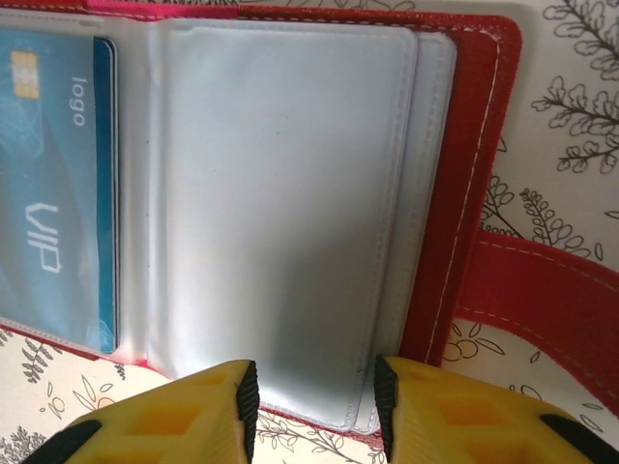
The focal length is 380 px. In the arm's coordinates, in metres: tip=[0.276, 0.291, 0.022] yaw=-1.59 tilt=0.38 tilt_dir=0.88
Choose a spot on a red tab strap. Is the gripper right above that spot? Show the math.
Red tab strap: pixel (538, 292)
Going straight down, the gripper lands at: (318, 372)
Offset right in the image ≈ 0.049 m
Offset up in the image ≈ 0.023 m
Image right, in the arm's axes = (cos(yaw), sin(yaw)) = (cos(-1.59), sin(-1.59)) = (-0.019, -1.000)
Image up, in the arm's axes = (-sin(yaw), cos(yaw)) = (1.000, -0.019)
Move = offset right × image right + offset up × image up = 0.049 × (-0.019, -1.000) + 0.023 × (1.000, -0.019) = (0.022, -0.049) m
Target = tip + move = (0.276, 0.291) + (0.022, -0.049) = (0.298, 0.242) m
Length of the move = √(0.022² + (-0.049)²) = 0.054 m
Lined up (within 0.02 m)? 0.054 ≥ 0.02, so no
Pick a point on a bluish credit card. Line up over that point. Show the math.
Bluish credit card: pixel (56, 76)
Going straight down, the gripper lands at: (318, 372)
Offset right in the image ≈ -0.066 m
Offset up in the image ≈ 0.074 m
Image right, in the arm's axes = (cos(yaw), sin(yaw)) = (cos(-1.59), sin(-1.59)) = (-0.019, -1.000)
Image up, in the arm's axes = (-sin(yaw), cos(yaw)) = (1.000, -0.019)
Move = offset right × image right + offset up × image up = -0.066 × (-0.019, -1.000) + 0.074 × (1.000, -0.019) = (0.075, 0.065) m
Target = tip + move = (0.276, 0.291) + (0.075, 0.065) = (0.351, 0.356) m
Length of the move = √(0.075² + 0.065²) = 0.099 m
Already lined up (within 0.02 m)? 0.099 ≥ 0.02, so no
